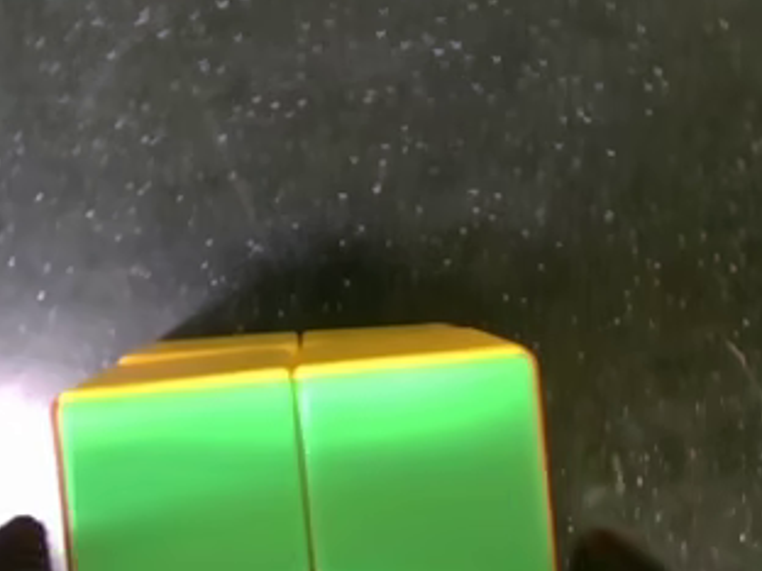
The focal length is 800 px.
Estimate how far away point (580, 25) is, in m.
0.129
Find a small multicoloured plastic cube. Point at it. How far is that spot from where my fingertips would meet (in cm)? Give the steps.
Where the fingertips would meet: pixel (310, 539), depth ≈ 9.9 cm
Small multicoloured plastic cube: pixel (308, 501), depth ≈ 7.8 cm
Ahead = object depth − fingertip depth = 7.8 − 9.9 = -2.1 cm
Right of the fingertips ≈ 0.0 cm
Down from the fingertips ≈ -1.0 cm
Distance = √(ahead² + right² + down²) = √((-2.1)² + 0.0² + (-1.0)²) = 2.3 cm
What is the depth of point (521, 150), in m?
0.129
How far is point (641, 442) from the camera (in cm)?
12.9
